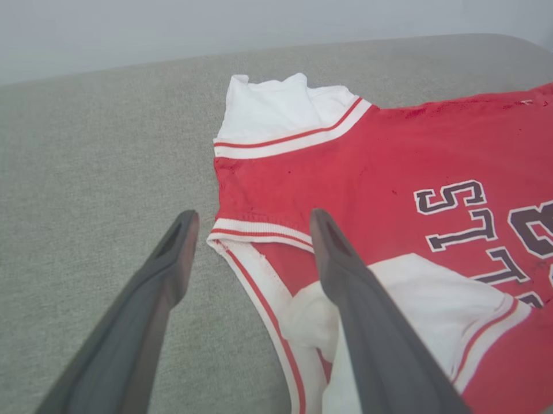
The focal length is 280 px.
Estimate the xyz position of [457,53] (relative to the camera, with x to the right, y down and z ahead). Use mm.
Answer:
(273, -232, 416)

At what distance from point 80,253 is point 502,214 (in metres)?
0.327

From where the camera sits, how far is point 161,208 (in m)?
0.213

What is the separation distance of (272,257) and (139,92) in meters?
0.249

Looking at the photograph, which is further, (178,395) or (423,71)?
(423,71)

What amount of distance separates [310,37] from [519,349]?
2.048 feet

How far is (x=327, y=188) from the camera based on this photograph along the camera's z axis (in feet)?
0.765

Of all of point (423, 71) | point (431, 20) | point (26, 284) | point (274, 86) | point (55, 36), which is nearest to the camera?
point (26, 284)

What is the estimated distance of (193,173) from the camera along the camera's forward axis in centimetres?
23.5

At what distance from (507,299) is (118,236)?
0.262m

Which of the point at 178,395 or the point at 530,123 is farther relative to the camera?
the point at 530,123

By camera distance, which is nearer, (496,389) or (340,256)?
(340,256)

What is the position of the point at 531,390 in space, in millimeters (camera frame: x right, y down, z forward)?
(153, 110, 166)

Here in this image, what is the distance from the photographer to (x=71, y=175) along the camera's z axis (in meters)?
0.226

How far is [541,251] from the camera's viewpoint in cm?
22.3

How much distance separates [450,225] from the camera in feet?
0.736

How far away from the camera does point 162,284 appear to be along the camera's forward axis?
0.243 feet

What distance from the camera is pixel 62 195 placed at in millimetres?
215

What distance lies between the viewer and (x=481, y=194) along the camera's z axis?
9.58 inches

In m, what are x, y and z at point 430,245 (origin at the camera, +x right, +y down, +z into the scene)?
(0.115, 0.029, 0.213)

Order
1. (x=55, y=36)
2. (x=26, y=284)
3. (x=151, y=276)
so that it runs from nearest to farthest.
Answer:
(x=151, y=276) → (x=26, y=284) → (x=55, y=36)

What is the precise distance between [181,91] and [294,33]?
0.386 metres

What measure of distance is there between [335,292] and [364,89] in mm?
308
